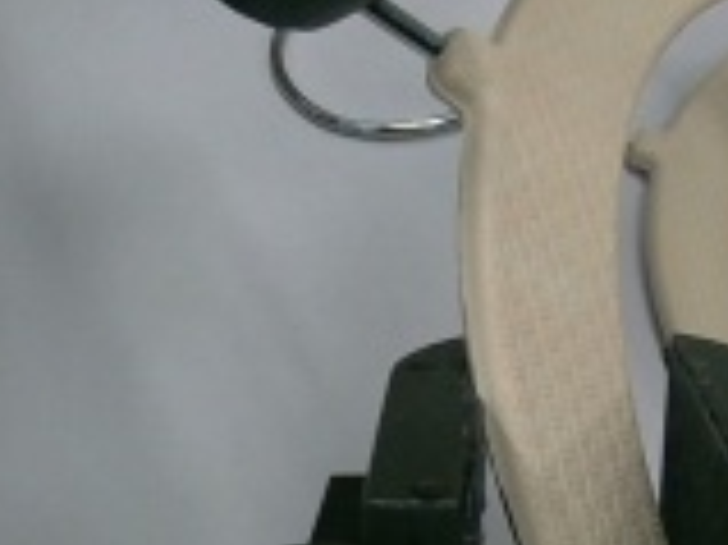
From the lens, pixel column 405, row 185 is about 7.3 in away.
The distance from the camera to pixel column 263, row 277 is 6.8 in.
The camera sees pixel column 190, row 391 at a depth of 6.3 in.
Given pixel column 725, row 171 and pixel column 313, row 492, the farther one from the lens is pixel column 725, row 171.
